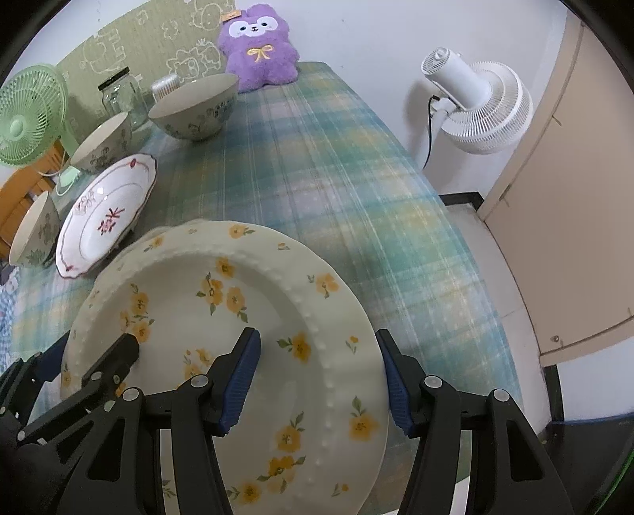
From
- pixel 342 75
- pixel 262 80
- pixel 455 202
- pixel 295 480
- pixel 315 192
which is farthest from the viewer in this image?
pixel 455 202

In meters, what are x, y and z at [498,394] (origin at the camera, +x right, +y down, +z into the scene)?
(0.064, 0.043, 0.059)

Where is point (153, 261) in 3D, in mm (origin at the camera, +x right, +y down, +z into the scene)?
(-102, -6, 129)

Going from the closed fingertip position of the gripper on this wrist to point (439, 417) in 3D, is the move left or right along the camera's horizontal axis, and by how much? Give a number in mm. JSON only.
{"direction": "right", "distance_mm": 36}

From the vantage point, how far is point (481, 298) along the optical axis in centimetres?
16.4

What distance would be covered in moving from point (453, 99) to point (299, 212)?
1.661 feet

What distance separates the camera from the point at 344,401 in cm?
8.6

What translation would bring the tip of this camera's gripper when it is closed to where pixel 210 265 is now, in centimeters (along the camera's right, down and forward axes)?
(-6.2, -4.0, 0.3)

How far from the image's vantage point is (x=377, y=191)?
21.4 centimetres

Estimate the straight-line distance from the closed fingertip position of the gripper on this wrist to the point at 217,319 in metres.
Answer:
0.059

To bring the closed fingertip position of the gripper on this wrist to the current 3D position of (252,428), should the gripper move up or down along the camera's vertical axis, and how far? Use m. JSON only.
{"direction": "down", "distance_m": 0.042}

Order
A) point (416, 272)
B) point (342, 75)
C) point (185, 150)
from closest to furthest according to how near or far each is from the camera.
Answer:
point (416, 272)
point (185, 150)
point (342, 75)

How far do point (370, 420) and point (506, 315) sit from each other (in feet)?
3.797

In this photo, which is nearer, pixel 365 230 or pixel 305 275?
pixel 305 275

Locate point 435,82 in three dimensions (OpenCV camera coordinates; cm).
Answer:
(25.7, -40.6, 35.9)

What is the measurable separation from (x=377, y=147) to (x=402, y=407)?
258 millimetres

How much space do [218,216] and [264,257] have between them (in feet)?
0.367

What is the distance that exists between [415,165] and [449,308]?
0.516ft

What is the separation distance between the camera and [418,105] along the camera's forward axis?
563mm

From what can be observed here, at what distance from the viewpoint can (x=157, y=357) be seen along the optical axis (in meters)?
0.122

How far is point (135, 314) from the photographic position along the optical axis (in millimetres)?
127

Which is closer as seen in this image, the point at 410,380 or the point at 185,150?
the point at 410,380

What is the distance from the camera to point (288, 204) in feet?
0.684

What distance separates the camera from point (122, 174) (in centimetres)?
22.5

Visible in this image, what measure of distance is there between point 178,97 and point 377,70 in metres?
0.490

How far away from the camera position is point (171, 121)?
199mm
